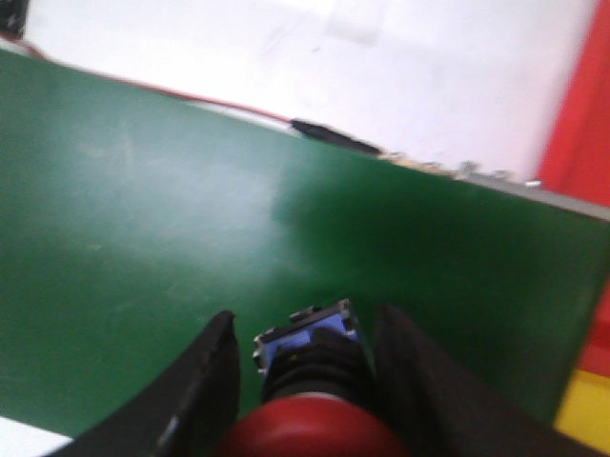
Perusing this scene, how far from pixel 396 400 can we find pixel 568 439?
38 millimetres

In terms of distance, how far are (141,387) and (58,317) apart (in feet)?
0.154

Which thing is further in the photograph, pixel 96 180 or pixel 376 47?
pixel 376 47

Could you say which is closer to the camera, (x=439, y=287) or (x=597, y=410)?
(x=439, y=287)

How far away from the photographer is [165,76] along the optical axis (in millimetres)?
273

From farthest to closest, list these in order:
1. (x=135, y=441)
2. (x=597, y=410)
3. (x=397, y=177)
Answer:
(x=597, y=410) > (x=397, y=177) > (x=135, y=441)

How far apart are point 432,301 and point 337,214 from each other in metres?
0.054

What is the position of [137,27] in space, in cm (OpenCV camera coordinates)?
(-9.4, -10.9, 27.2)

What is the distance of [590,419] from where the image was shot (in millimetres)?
257

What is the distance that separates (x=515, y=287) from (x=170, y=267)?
14.7 cm

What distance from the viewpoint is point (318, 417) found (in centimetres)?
8.1

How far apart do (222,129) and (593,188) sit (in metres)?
0.207

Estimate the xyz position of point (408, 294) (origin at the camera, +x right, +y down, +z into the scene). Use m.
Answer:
(0.045, 0.033, 0.200)

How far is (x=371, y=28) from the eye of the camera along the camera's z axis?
269mm

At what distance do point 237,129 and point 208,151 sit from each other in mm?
16

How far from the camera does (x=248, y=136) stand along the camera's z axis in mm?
200

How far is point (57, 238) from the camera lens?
0.204 meters

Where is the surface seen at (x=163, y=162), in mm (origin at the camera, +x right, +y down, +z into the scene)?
(-59, -24, 202)

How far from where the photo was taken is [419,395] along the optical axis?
8.0 centimetres

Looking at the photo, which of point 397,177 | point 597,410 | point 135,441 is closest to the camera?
point 135,441

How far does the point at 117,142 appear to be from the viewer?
0.203 m

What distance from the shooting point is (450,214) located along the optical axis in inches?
7.81

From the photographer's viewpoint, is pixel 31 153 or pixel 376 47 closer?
pixel 31 153
